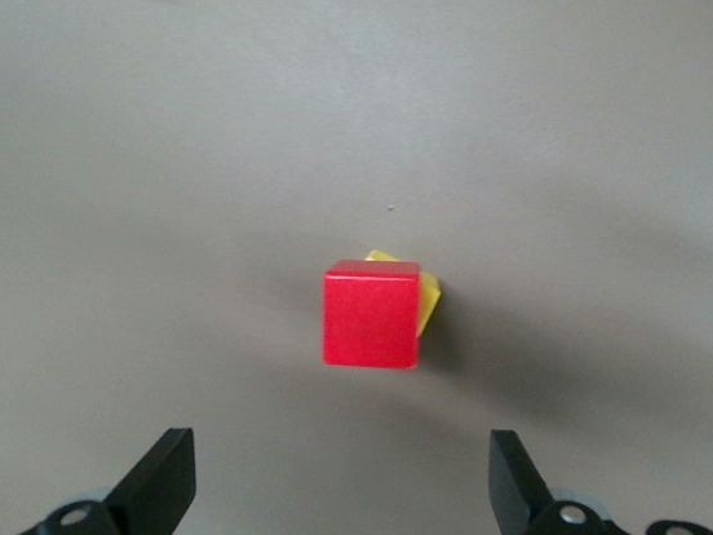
Measured at the fingertips, my distance to the red block is 90 mm.
